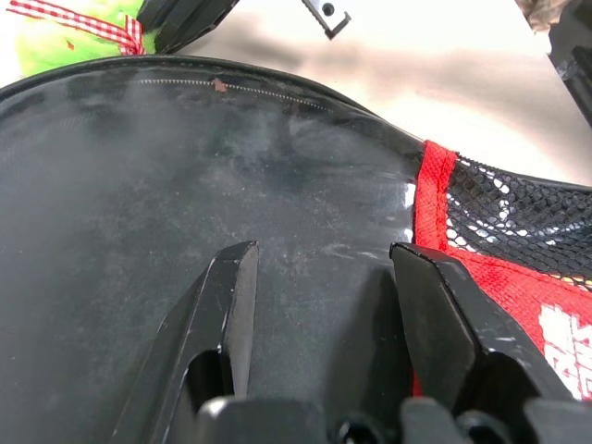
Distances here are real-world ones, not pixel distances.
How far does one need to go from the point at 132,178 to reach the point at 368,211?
0.265 feet

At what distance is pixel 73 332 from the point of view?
0.09 metres

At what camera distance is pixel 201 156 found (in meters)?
0.13

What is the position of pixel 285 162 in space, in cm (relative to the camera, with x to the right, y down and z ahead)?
(-0.4, -2.3, 13.6)

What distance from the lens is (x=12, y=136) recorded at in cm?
12.2

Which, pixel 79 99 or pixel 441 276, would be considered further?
pixel 79 99

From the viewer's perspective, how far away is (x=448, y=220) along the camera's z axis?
0.12 metres

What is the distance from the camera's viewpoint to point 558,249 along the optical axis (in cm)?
12.1

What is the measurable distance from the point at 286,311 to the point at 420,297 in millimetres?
38

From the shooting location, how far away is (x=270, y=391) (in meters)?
0.09

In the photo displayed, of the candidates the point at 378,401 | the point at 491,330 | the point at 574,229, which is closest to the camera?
the point at 491,330

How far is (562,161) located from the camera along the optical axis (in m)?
0.17

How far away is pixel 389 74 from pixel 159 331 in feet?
0.59

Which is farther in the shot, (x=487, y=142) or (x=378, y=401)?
(x=487, y=142)

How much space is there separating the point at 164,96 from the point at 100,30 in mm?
39

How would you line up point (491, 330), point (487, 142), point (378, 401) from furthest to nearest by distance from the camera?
1. point (487, 142)
2. point (378, 401)
3. point (491, 330)

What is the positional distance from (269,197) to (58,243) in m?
0.07

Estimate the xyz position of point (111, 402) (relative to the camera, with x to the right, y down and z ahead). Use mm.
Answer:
(-43, 42, 84)

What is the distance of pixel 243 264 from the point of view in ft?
0.29

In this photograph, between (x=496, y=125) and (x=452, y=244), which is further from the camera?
(x=496, y=125)

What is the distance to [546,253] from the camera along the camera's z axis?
12.0 cm

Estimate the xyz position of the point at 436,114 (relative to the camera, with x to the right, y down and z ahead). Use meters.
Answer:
(0.070, -0.055, 0.182)

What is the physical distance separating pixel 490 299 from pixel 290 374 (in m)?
0.05
